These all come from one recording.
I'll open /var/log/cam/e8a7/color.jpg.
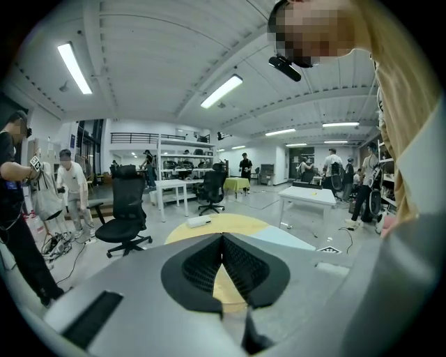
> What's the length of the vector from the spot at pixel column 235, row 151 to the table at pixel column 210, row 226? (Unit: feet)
18.1ft
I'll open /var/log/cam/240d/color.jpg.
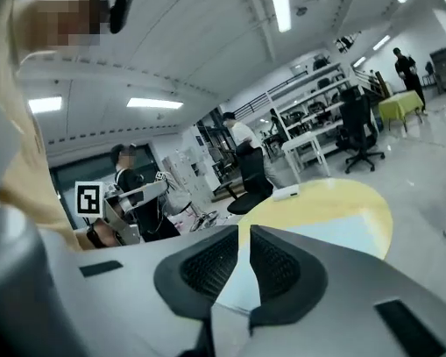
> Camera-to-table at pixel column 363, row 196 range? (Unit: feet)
0.9ft
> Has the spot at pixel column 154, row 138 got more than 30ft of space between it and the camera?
no
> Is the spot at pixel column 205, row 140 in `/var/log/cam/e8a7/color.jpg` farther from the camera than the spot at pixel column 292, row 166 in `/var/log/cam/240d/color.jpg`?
yes
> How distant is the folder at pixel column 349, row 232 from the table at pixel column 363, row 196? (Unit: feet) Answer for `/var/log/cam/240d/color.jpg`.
0.5ft
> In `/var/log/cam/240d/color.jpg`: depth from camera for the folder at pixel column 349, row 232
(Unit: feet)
0.8ft
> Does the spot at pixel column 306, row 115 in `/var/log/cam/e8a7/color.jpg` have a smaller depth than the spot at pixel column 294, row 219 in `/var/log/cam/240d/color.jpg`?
no
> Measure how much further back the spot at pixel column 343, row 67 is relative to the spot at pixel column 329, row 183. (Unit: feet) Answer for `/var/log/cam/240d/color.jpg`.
3.6ft
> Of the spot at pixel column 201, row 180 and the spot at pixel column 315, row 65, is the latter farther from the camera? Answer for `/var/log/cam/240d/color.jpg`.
no
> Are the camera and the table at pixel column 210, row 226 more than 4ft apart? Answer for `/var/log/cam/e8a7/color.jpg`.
no
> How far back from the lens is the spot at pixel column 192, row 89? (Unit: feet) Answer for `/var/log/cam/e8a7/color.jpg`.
5.8ft
